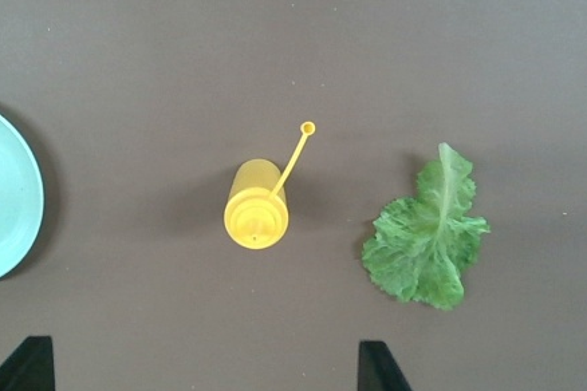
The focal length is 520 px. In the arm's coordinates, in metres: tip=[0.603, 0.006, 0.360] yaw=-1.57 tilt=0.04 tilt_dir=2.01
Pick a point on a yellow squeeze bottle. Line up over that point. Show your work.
Yellow squeeze bottle: at (257, 213)
Going straight down, the gripper lands at: (238, 204)
Offset right in the image ≈ 0.014 m
Offset up in the image ≈ -0.004 m
Image right, in the arm's axes = (cos(yaw), sin(yaw)) = (cos(-1.57), sin(-1.57)) = (0.001, -1.000)
Image up, in the arm's axes = (-sin(yaw), cos(yaw)) = (1.000, 0.001)
Move = offset right * image right + offset up * image up = 0.014 * (0.001, -1.000) + (-0.004) * (1.000, 0.001) = (-0.004, -0.014) m
New position = tip + move = (0.603, 0.006) + (-0.004, -0.014) = (0.599, -0.008) m
Distance to move = sqrt((-0.004)^2 + (-0.014)^2) = 0.015 m
Lined up already (within 0.02 m)? 0.015 < 0.02, so yes
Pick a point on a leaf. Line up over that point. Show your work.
Leaf: at (418, 253)
Going straight down, the gripper lands at: (238, 204)
Offset right in the image ≈ 0.173 m
Offset up in the image ≈ -0.078 m
Image right, in the arm's axes = (cos(yaw), sin(yaw)) = (cos(-1.57), sin(-1.57)) = (0.001, -1.000)
Image up, in the arm's axes = (-sin(yaw), cos(yaw)) = (1.000, 0.001)
Move = offset right * image right + offset up * image up = 0.173 * (0.001, -1.000) + (-0.078) * (1.000, 0.001) = (-0.078, -0.173) m
New position = tip + move = (0.603, 0.006) + (-0.078, -0.173) = (0.525, -0.167) m
Distance to move = sqrt((-0.078)^2 + (-0.173)^2) = 0.190 m
Lined up already (within 0.02 m)? 0.190 >= 0.02, so no
